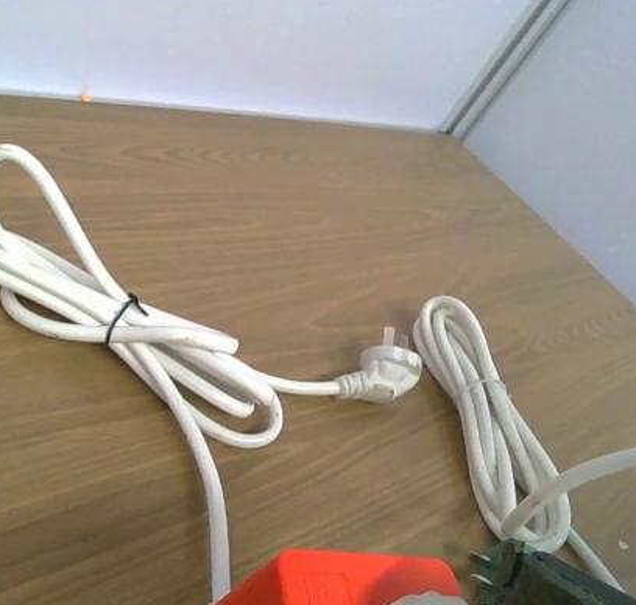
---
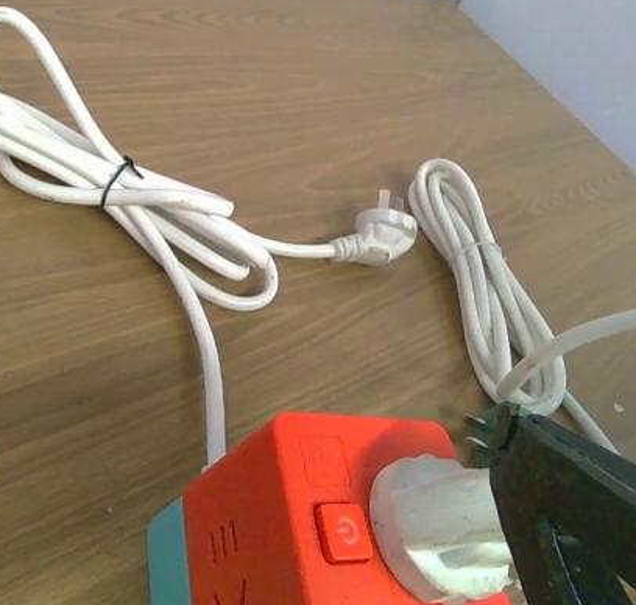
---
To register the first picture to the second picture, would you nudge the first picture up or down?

up

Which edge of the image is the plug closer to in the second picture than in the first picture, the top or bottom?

top

